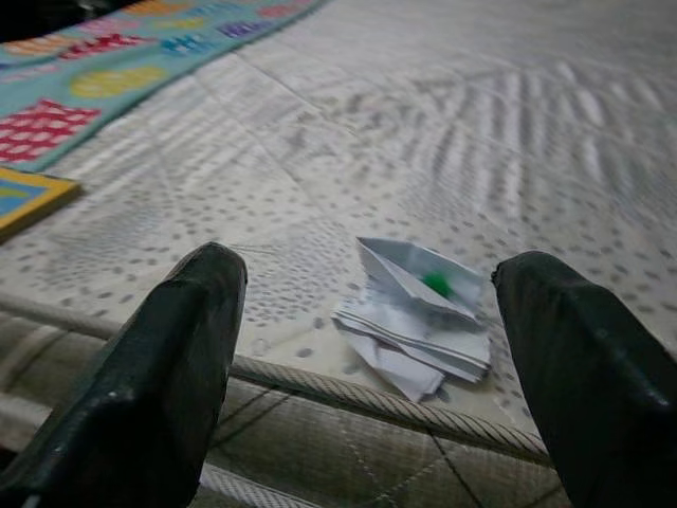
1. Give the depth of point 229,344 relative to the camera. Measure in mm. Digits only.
88
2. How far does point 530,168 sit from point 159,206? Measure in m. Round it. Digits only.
0.33
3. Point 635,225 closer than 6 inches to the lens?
no
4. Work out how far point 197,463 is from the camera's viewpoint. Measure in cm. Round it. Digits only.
7
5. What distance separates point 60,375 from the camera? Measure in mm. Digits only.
262
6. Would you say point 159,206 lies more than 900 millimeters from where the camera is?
no
